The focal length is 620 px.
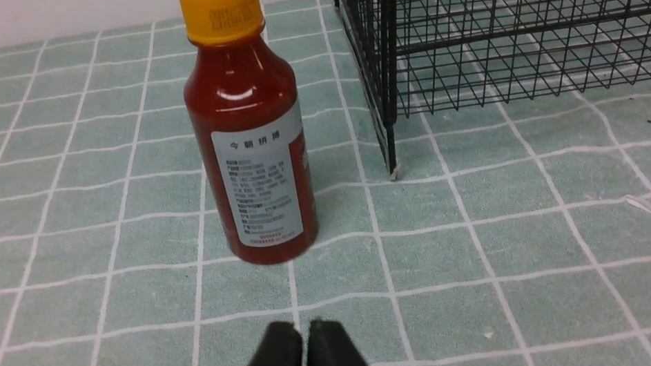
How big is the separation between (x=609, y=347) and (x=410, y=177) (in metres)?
0.139

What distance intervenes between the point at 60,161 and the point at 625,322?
0.341 metres

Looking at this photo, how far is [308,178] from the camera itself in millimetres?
307

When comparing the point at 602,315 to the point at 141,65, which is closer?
the point at 602,315

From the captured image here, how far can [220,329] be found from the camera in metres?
0.289

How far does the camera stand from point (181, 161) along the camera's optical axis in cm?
39.4

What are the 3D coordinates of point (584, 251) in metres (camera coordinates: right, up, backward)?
(0.124, -0.033, -0.308)

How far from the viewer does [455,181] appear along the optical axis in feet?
1.165

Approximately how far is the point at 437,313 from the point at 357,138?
5.62 inches

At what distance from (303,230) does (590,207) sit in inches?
5.83

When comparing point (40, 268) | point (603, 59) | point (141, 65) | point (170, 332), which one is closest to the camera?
point (170, 332)

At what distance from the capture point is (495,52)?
1.497 ft

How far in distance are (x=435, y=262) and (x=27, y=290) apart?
0.212 metres

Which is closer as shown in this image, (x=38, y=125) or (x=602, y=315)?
(x=602, y=315)

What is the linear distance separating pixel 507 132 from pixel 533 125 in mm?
17

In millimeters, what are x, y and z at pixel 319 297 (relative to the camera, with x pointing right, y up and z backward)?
(-3, -55, -298)

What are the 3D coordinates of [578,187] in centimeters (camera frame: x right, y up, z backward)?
(13.4, -0.3, -34.2)

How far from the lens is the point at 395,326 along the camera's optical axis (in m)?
0.282

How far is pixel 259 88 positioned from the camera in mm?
260

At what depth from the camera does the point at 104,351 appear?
28.5cm

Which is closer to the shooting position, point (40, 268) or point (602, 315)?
point (602, 315)

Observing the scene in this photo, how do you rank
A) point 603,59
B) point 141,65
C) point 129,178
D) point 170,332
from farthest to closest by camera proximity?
point 141,65 → point 603,59 → point 129,178 → point 170,332

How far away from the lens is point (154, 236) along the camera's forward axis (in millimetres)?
342
